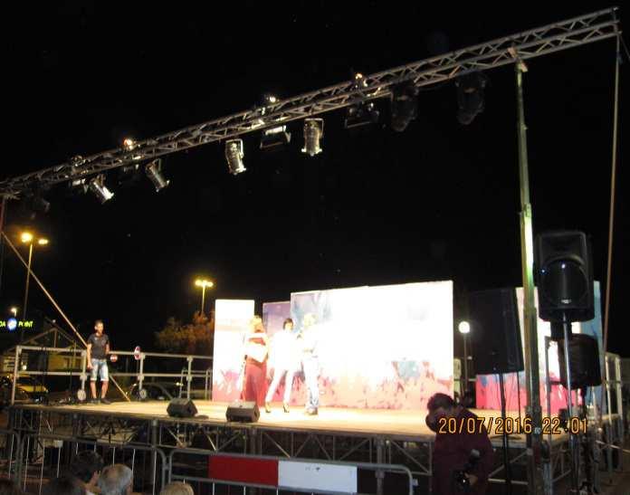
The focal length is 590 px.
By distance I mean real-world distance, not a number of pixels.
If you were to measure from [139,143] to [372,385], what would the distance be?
7500 mm

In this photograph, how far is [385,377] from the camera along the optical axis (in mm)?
13594

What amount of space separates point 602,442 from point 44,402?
35.9 ft

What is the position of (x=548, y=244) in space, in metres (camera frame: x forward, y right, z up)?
(5.66, 2.23, 0.03)

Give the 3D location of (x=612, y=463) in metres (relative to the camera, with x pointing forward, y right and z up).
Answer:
(11.73, 5.90, -4.30)

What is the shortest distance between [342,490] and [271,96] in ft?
25.3

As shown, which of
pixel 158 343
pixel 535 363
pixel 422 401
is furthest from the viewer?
pixel 158 343

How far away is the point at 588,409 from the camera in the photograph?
975 centimetres

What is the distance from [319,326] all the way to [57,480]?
37.4 ft

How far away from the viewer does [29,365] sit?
103ft

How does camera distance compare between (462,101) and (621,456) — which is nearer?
(462,101)

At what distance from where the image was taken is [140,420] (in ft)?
35.7

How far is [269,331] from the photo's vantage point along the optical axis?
16.0m

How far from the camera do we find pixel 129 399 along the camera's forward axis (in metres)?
14.7

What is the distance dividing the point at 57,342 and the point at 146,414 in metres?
37.6

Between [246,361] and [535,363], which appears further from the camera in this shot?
[246,361]

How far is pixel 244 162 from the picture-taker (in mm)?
21547

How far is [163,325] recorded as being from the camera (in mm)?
48781

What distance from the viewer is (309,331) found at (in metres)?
13.1

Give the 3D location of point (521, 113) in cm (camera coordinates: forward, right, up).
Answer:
(813, 285, 184)

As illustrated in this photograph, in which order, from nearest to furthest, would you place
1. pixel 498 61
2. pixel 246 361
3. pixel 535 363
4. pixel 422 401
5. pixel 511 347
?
1. pixel 511 347
2. pixel 535 363
3. pixel 498 61
4. pixel 246 361
5. pixel 422 401

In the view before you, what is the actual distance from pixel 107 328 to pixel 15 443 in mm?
35500

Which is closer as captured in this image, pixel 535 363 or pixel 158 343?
pixel 535 363
